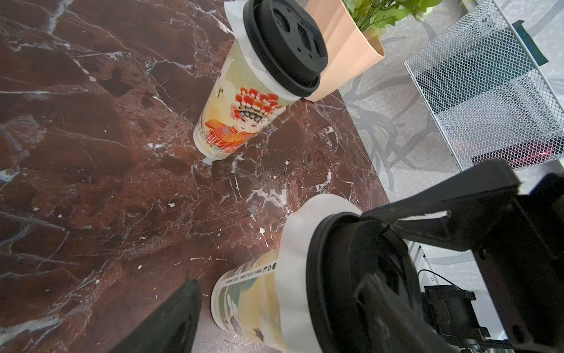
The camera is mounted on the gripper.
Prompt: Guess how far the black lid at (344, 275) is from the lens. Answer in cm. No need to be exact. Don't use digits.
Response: Ten centimetres

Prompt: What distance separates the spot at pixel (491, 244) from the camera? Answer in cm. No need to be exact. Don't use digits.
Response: Twelve centimetres

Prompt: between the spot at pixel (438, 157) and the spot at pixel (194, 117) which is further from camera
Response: The spot at pixel (438, 157)

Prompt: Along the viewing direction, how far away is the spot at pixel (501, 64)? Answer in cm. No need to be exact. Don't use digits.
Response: Forty-four centimetres

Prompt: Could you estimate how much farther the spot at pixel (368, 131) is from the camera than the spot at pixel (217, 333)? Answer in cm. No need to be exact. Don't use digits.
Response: Fifty-two centimetres

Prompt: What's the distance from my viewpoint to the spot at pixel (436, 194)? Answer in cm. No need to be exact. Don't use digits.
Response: Eleven centimetres

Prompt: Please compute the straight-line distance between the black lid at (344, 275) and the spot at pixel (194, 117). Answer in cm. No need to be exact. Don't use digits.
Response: Twenty-eight centimetres

